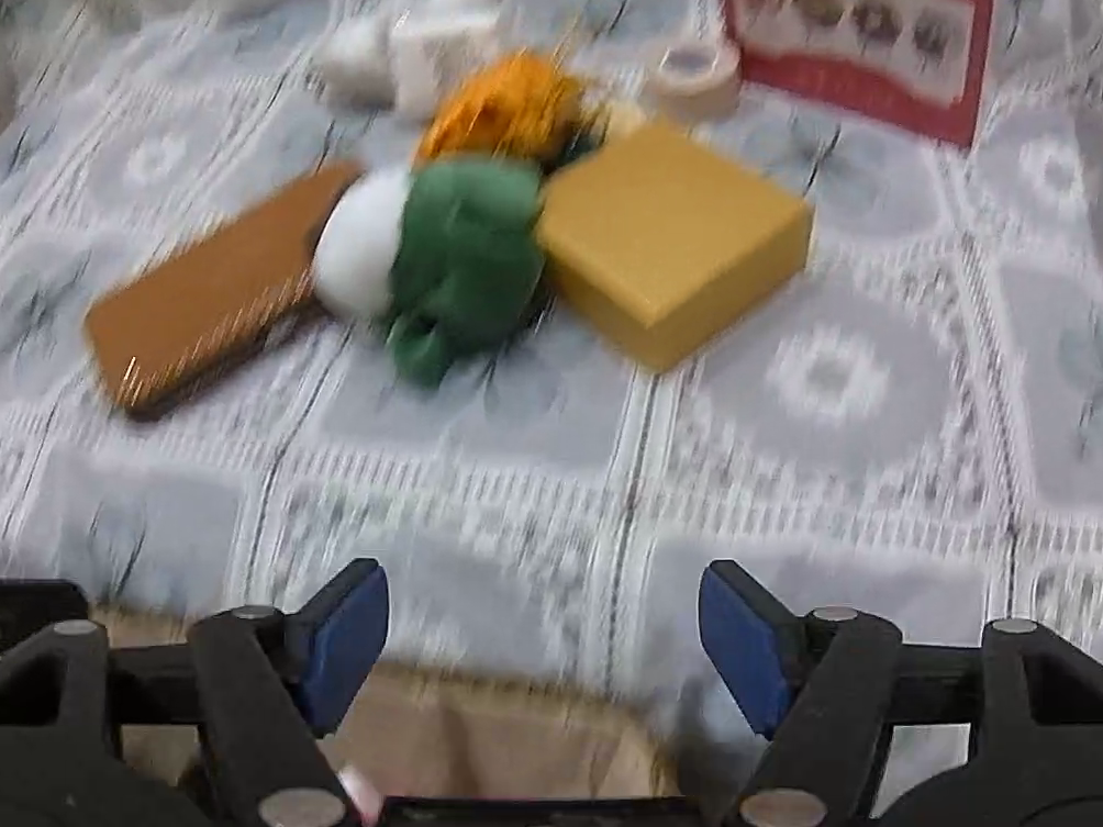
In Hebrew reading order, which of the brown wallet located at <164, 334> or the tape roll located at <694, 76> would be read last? The brown wallet
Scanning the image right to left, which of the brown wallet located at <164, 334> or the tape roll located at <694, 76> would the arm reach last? The brown wallet
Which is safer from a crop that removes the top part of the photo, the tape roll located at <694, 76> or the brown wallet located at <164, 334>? The brown wallet
